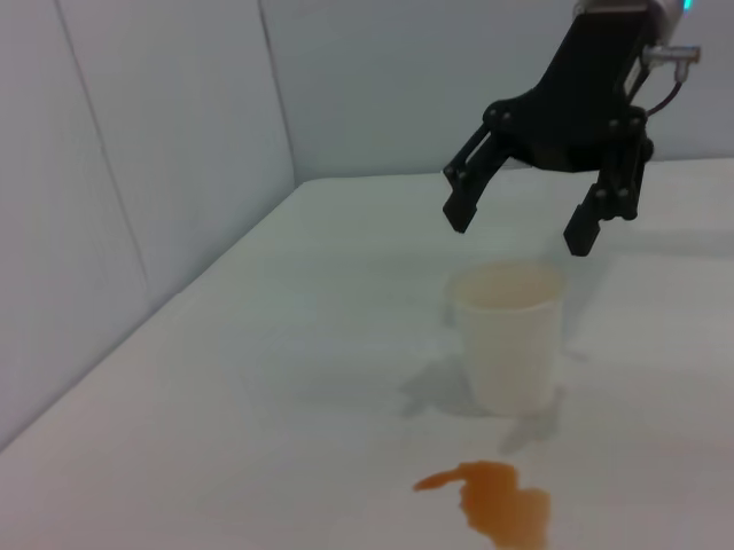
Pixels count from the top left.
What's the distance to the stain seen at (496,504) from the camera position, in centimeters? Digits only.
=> 37
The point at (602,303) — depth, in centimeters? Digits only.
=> 56
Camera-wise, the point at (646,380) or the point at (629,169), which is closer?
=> point at (629,169)
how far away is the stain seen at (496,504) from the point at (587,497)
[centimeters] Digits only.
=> 5
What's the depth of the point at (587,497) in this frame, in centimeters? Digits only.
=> 37
